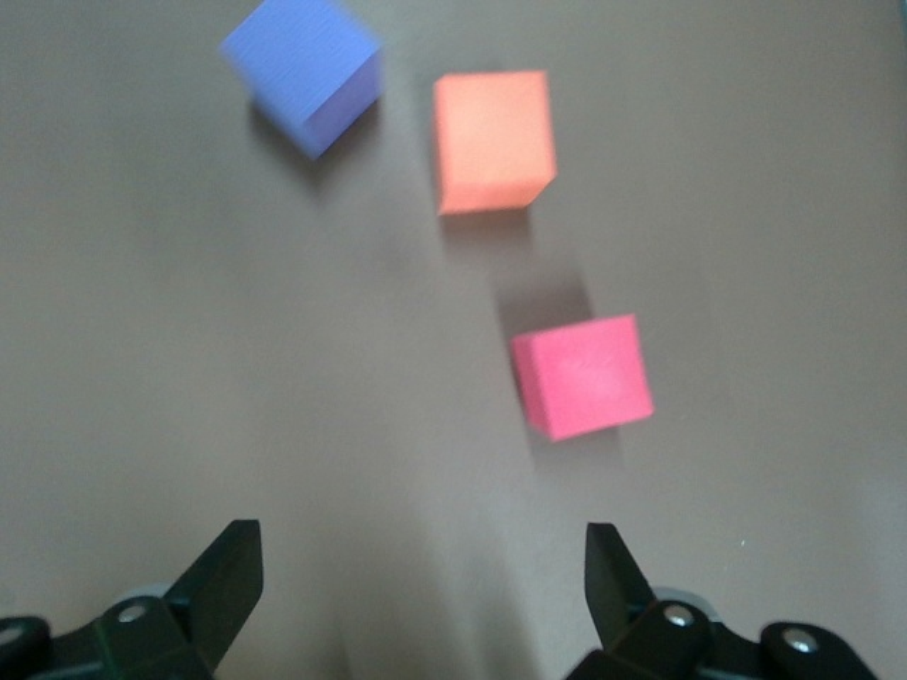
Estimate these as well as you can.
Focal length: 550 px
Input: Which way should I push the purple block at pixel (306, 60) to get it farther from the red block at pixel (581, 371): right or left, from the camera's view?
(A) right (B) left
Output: (B) left
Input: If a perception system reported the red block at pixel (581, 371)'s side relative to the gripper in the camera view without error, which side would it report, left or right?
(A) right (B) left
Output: (A) right
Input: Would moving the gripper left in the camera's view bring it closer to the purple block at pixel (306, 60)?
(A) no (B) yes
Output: (B) yes
